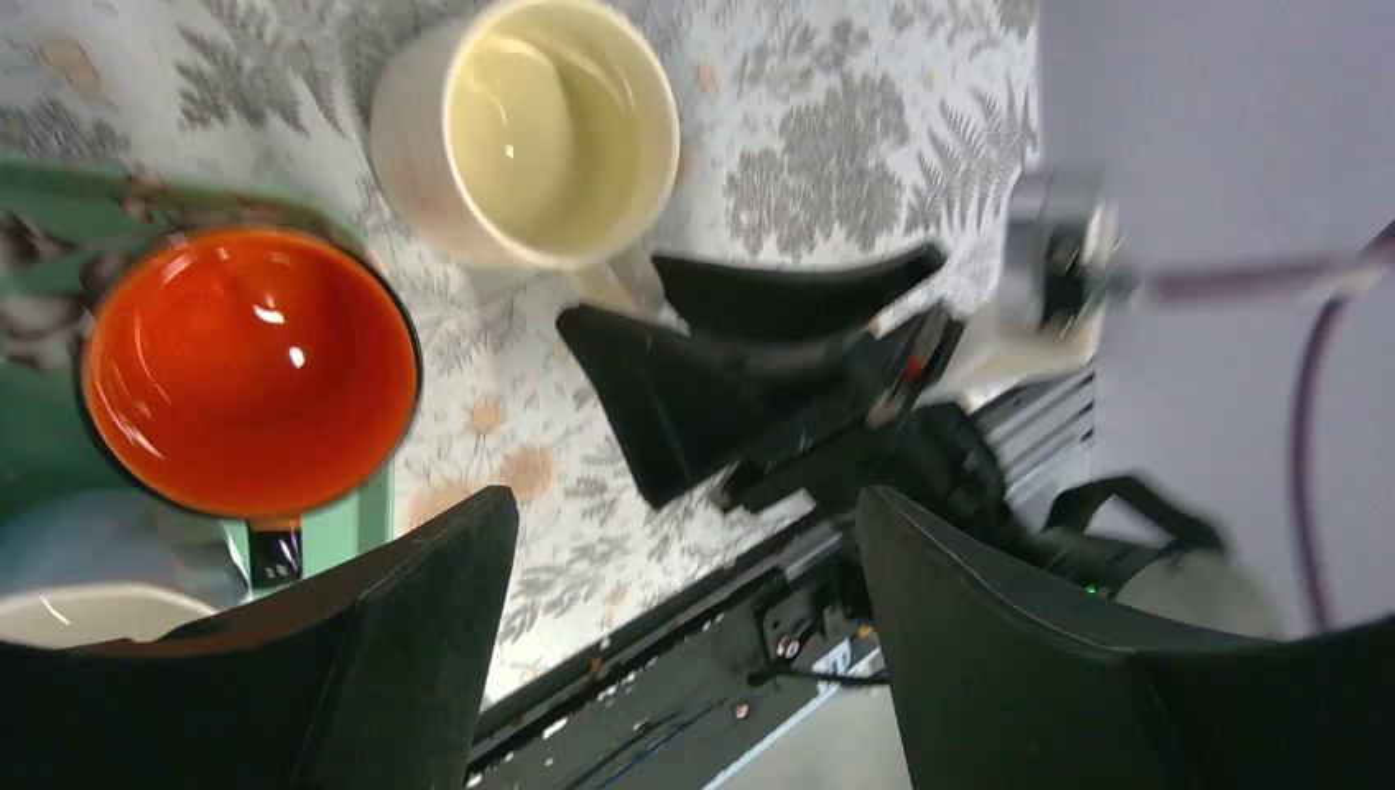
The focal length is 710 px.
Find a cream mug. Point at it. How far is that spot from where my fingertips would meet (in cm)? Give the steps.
Where the fingertips would meet: pixel (690, 492), depth ≈ 14.9 cm
Cream mug: pixel (525, 111), depth ≈ 31.3 cm
Ahead = object depth − fingertip depth = 31.3 − 14.9 = 16.4 cm
Right of the fingertips ≈ -7.6 cm
Down from the fingertips ≈ -14.8 cm
Straight-line distance = √(ahead² + right² + down²) = √(16.4² + (-7.6)² + (-14.8)²) = 23.4 cm
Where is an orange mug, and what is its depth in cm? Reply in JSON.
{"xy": [249, 371], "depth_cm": 27.1}
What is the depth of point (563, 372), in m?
0.356
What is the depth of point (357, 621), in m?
0.080
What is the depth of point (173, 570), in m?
0.190
